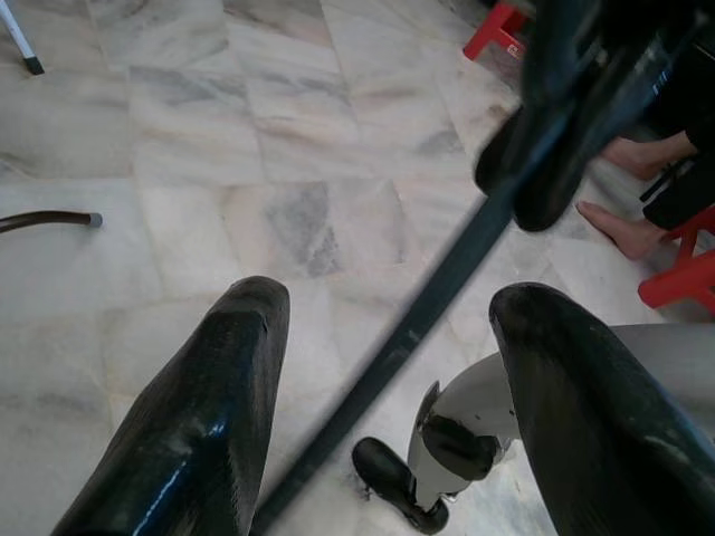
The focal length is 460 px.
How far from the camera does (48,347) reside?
0.730m

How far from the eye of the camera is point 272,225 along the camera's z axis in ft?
3.197

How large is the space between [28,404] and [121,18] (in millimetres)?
968

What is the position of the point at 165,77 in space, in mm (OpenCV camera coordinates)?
(-472, -460, 1088)

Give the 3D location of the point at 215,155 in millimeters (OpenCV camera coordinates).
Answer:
(-330, -253, 1018)

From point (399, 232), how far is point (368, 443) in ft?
1.605

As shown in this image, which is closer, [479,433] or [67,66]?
[479,433]

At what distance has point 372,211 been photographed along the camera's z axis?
1.080 metres

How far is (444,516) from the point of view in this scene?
0.759 metres

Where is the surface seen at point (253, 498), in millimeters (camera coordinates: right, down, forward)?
(-17, 37, 73)

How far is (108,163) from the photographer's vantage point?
926mm

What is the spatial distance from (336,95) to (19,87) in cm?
72.4

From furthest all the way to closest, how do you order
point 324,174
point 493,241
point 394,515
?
point 324,174, point 394,515, point 493,241

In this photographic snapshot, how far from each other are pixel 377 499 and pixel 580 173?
0.737 m

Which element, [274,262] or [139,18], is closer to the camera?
[274,262]

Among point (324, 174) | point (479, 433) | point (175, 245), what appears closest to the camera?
point (479, 433)

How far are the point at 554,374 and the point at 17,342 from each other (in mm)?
878

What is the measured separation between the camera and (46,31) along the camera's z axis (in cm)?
104.3

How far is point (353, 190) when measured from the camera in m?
1.093

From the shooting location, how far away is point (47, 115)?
0.935 metres

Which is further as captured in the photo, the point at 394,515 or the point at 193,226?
the point at 193,226

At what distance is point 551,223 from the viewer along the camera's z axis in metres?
0.150
